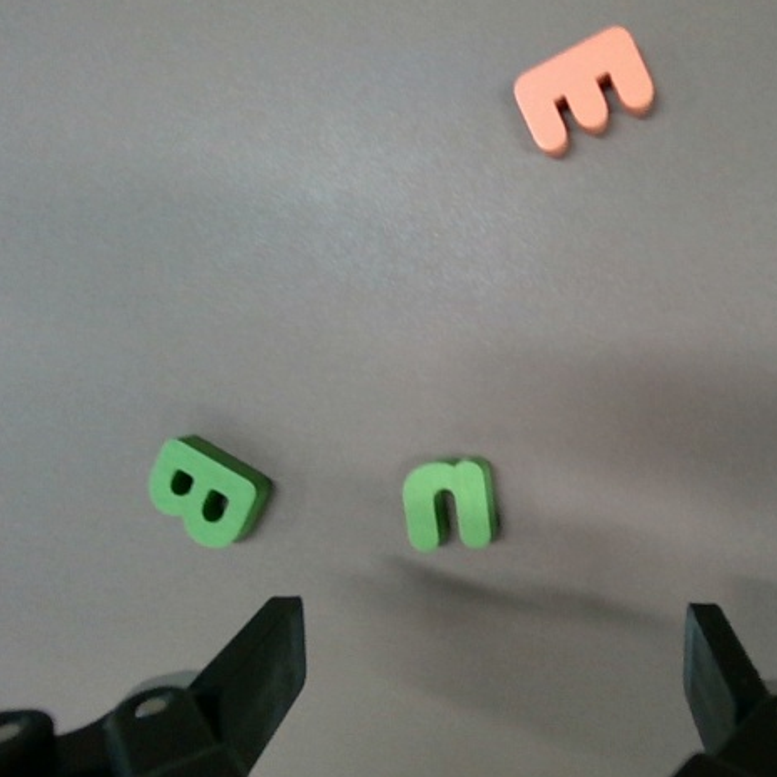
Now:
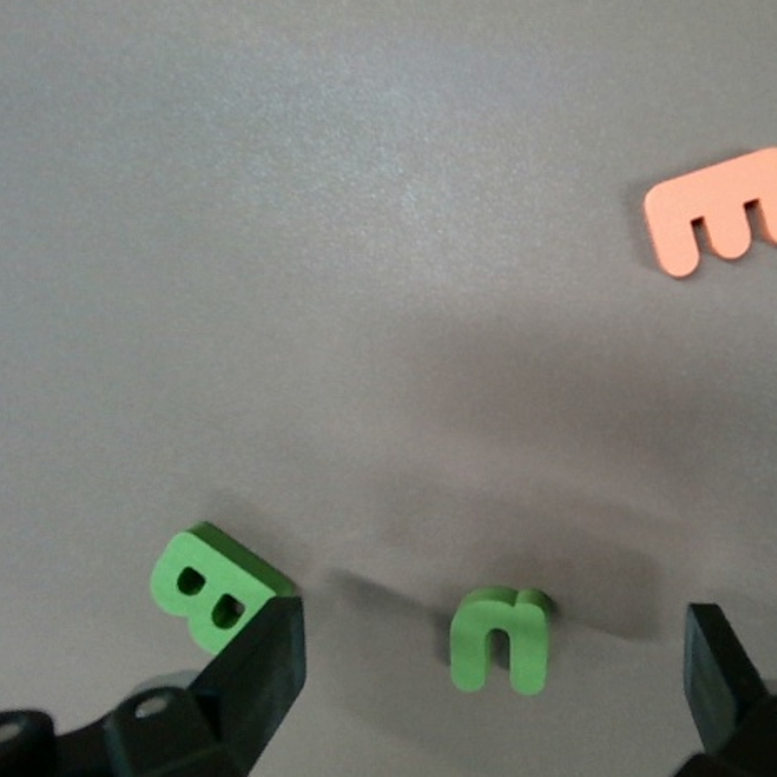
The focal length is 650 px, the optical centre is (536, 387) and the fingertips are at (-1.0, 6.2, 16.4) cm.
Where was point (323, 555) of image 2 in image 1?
[292, 449]
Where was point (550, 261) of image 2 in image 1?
[449, 158]
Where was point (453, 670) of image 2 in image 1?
[410, 534]
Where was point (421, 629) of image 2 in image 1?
[382, 505]
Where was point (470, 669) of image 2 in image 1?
[424, 530]
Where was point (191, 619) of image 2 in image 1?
[185, 517]
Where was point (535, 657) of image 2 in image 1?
[478, 509]
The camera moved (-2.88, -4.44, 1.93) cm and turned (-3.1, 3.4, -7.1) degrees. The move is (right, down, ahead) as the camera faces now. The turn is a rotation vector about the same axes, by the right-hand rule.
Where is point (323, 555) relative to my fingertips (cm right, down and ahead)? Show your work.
Match in image 1: (292, 449)
Lens distortion: small
Corrected for the turn = (292, 449) rotated by (3.1, -3.4, 7.1) degrees = (244, 381)
Parallax in y = 381 - 555 = -174 px
Pixels from centre = 381 - 387 = -6 px
Depth = (focal length · move down - pixels from centre · move ahead) / parallax = (650 · (-4.44) - (-6) · 1.93) / (-174) = (-2886 - (-11.58)) / (-174) = -2874.42 / (-174) = 16.5 cm
Right of the camera = (x - centre x) · depth / focal length = (323 - 536) · 16.5 / 650 = -5.4 cm
Down from the camera = (y - centre y) · depth / focal length = (555 - 387) · 16.5 / 650 = 4.3 cm
From the fingertips = (right, down, depth) - fingertips = (-5.4, 4.3, 16.5) - (-1.0, 6.2, 16.4) = (-4.4, -1.9, 0.1) cm
Between the fingers? no
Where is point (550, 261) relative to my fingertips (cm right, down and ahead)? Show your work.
Match in image 1: (449, 158)
Lens distortion: small
Corrected for the turn = (449, 158) rotated by (3.1, -3.4, 7.1) degrees = (439, 104)
Parallax in y = 104 - 261 = -157 px
Pixels from centre = 104 - 387 = -283 px
Depth = (focal length · move down - pixels from centre · move ahead) / parallax = (650 · (-4.44) - (-283) · 1.93) / (-157) = (-2886 - (-546.19)) / (-157) = -2339.81 / (-157) = 14.9 cm
Right of the camera = (x - centre x) · depth / focal length = (550 - 536) · 14.9 / 650 = 0.3 cm
Down from the camera = (y - centre y) · depth / focal length = (261 - 387) · 14.9 / 650 = -2.9 cm
From the fingertips = (right, down, depth) - fingertips = (0.3, -2.9, 14.9) - (-1.0, 6.2, 16.4) = (1.3, -9.1, -1.5) cm
Between the fingers? no
